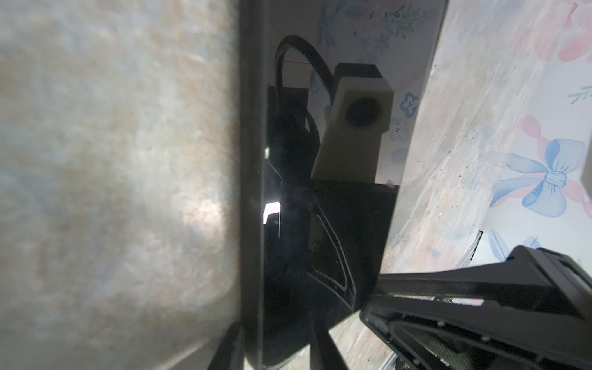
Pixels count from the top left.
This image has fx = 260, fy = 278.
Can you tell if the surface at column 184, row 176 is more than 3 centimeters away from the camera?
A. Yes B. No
A

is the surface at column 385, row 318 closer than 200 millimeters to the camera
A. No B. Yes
B

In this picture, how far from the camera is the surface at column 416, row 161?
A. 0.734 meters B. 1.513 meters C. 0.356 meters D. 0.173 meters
D

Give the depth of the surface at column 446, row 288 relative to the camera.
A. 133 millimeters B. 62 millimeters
A

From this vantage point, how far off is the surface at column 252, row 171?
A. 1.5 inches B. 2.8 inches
B

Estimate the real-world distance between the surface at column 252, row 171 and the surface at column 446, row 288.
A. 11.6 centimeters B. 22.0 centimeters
A

